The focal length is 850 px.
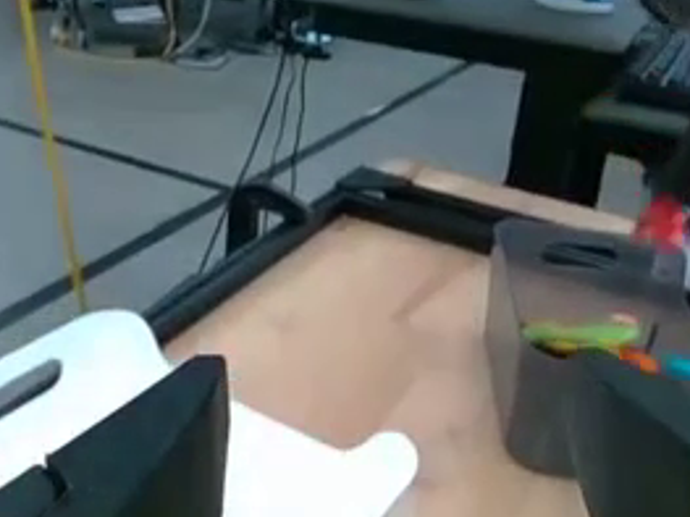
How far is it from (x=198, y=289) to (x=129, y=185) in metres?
2.533

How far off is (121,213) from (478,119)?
180.3cm

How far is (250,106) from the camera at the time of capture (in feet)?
13.000

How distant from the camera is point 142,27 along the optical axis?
4777 mm

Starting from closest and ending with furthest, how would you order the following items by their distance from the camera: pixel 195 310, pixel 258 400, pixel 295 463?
pixel 295 463 < pixel 258 400 < pixel 195 310

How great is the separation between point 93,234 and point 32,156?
68.2 centimetres

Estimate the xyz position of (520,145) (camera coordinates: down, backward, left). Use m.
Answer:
(-0.146, -1.103, -0.225)

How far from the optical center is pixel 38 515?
0.213ft

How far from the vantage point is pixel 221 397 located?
0.318 ft

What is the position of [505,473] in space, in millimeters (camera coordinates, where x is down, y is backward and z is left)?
(123, -496, -91)

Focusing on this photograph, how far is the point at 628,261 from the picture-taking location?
1.891ft

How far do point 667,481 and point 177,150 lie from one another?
11.146 feet

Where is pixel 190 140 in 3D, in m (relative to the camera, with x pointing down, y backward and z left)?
(-0.489, -3.482, 0.644)

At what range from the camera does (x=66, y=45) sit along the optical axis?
15.086ft

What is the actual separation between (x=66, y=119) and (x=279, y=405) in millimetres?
3307

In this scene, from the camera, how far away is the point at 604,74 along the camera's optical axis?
1.035 m

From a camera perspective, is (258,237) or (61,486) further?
(258,237)

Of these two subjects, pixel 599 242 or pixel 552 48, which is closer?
pixel 599 242

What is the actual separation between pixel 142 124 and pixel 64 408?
3.331 metres

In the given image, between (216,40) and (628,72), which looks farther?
(216,40)

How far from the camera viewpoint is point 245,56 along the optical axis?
480.5 centimetres

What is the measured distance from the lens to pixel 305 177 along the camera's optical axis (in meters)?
3.144

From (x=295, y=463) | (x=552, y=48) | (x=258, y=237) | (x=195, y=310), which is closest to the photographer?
(x=295, y=463)
